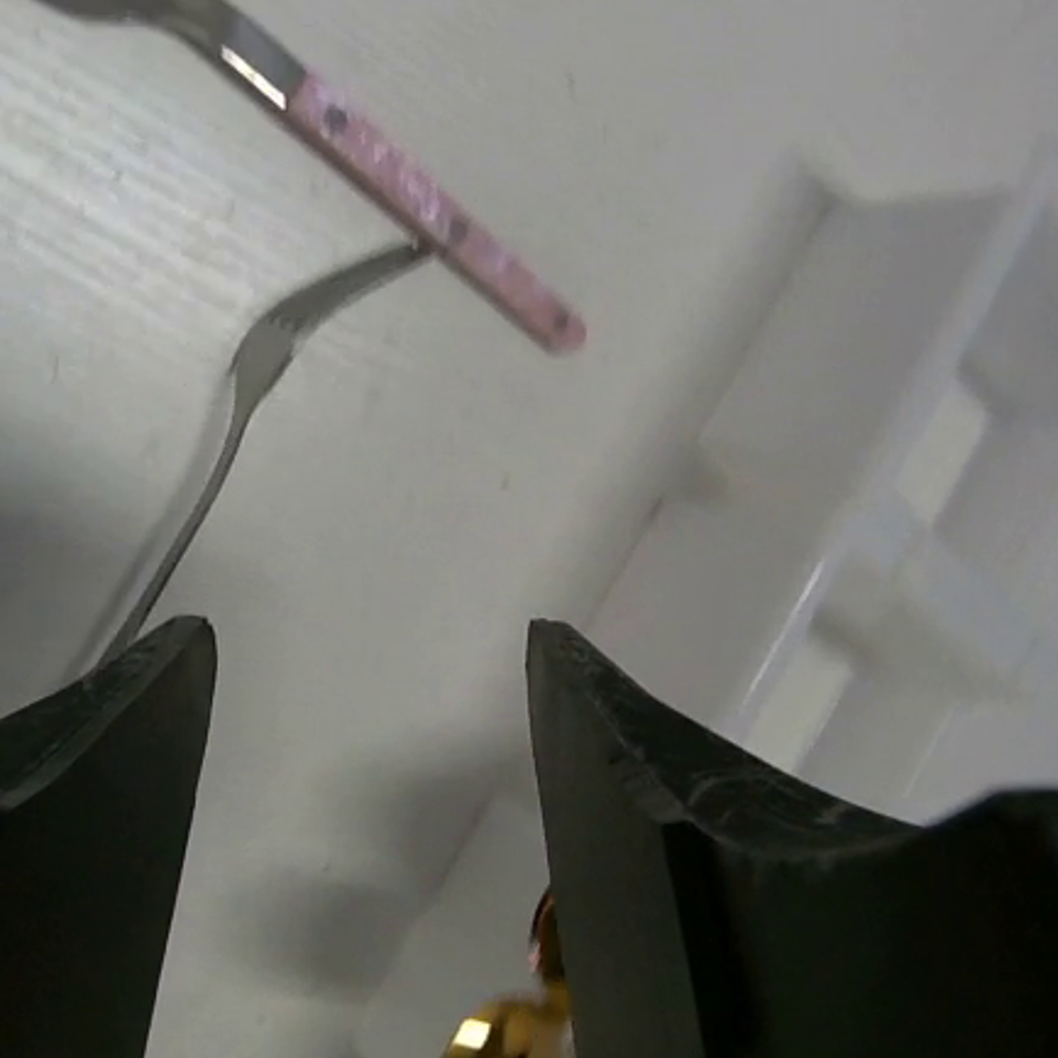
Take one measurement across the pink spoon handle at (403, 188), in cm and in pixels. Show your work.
Real size ~ 11.5 cm
Edge pixels: (293, 91), (581, 345)
Apparent size = sqrt((581 - 293)**2 + (345 - 91)**2) = 384 px
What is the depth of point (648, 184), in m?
0.305
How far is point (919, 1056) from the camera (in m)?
0.042
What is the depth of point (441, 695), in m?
0.316
